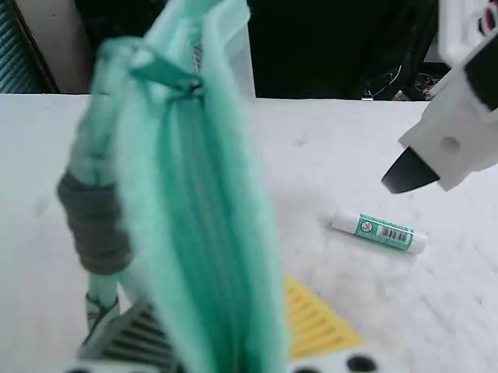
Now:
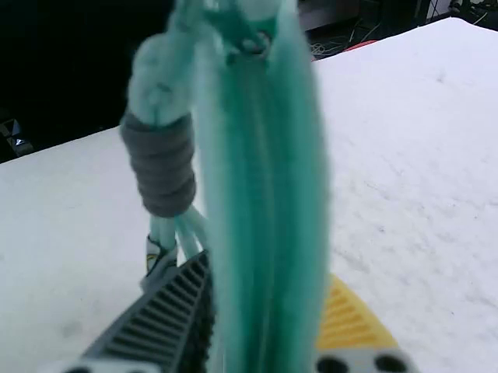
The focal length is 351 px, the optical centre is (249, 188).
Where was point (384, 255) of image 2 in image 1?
[476, 325]
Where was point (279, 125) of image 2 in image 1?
moved
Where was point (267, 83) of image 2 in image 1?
moved
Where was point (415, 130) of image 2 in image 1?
out of view
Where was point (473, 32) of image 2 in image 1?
out of view
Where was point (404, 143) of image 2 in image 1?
out of view
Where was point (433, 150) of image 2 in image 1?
out of view
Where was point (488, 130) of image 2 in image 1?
out of view
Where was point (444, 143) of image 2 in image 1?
out of view
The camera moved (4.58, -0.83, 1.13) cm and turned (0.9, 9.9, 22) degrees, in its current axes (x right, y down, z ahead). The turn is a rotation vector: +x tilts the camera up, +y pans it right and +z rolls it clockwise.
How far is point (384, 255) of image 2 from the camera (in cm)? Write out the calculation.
Same point in image 1: (476, 325)
Lens distortion: small
Without the rotation = (476, 325) rotated by (-0.9, -9.9, -22) degrees = (431, 242)
Disparity in x = 431 - 384 = 47 px
Pixels from centre = 431 - 249 = 182 px
Depth = (focal length * move right - pixels from centre * move ahead) / disparity = (351 * 4.58 - 182 * 1.13) / 47 = (1607.58 - 205.66) / 47 = 1401.92 / 47 = 29.8 cm
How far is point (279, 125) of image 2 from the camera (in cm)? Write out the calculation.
Same point in image 1: it moved, so can't triangulate
Depth by eye ~ 10.1 cm
